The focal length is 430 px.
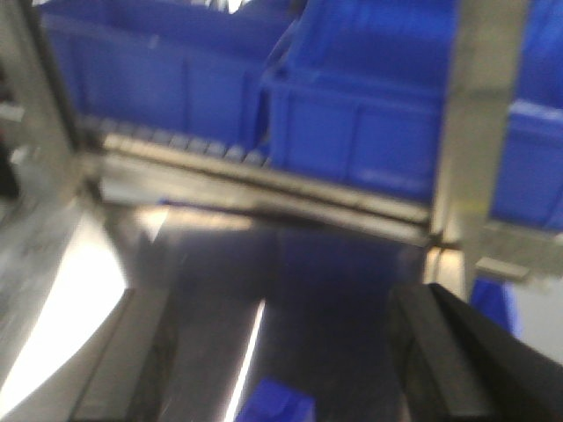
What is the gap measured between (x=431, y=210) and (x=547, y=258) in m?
0.172

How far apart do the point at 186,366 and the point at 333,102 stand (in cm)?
38.6

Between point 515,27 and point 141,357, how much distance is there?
1.564 feet

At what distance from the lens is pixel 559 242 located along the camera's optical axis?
1.920 feet

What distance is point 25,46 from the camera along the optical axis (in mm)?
625

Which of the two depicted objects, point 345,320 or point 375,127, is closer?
point 345,320

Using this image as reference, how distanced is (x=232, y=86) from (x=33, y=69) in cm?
29.1

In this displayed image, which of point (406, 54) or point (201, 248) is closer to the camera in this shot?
point (201, 248)

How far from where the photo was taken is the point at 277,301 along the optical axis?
51.1 centimetres

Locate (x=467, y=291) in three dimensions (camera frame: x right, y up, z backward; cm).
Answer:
(25.4, -13.1, -59.8)

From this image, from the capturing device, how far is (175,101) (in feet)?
2.442

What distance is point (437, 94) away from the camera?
561mm

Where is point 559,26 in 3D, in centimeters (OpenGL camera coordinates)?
(47.1, 28.7, -73.8)

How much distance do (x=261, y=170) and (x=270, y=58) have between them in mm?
184

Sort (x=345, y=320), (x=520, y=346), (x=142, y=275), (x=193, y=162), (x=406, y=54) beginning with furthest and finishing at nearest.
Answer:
(x=406, y=54), (x=193, y=162), (x=142, y=275), (x=345, y=320), (x=520, y=346)

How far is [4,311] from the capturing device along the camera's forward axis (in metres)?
0.512

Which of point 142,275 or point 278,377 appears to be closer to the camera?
point 278,377

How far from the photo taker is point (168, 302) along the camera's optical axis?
109 millimetres

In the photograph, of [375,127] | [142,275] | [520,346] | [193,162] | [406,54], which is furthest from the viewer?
[406,54]

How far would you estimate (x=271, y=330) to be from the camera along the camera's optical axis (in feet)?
1.556

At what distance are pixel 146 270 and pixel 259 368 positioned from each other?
0.711 ft

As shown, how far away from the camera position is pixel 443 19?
799 mm

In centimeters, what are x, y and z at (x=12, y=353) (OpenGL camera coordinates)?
(-28.2, -16.6, -45.9)
